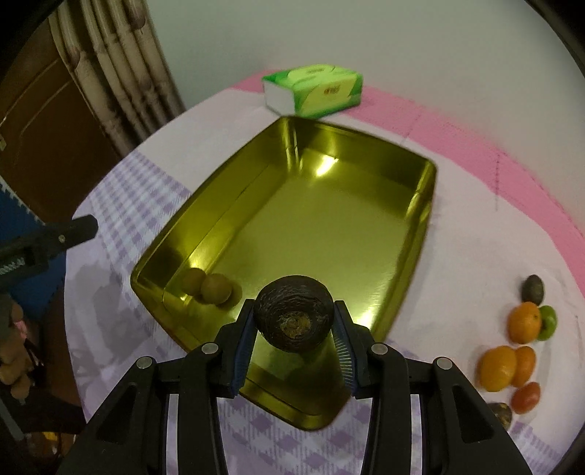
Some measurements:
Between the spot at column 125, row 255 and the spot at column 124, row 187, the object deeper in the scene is the spot at column 124, row 187.
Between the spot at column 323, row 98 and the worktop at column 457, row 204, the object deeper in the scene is the spot at column 323, row 98.
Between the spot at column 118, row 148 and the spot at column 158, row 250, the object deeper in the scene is the spot at column 118, row 148.
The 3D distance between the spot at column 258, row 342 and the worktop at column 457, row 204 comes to 250 mm.
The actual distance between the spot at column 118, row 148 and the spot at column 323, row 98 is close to 1035 mm.
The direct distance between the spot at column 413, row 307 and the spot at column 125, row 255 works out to 304 mm.
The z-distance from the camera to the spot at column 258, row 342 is 160 mm.
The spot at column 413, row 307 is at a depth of 161 mm.
